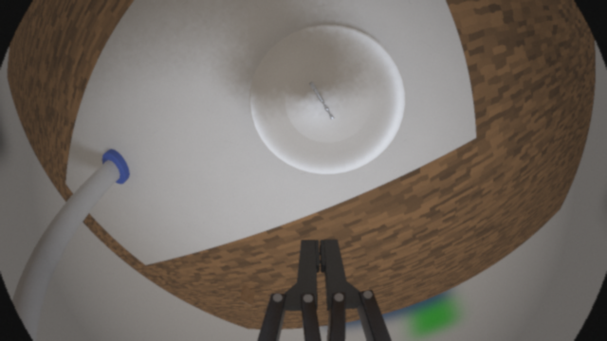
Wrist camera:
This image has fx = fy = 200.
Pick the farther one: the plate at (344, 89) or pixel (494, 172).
Pixel (494, 172)
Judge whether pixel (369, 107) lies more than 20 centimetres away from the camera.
Yes
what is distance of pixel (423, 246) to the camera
171.0 centimetres
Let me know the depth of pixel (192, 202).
38.1 centimetres
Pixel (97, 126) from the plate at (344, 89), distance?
53.2 centimetres
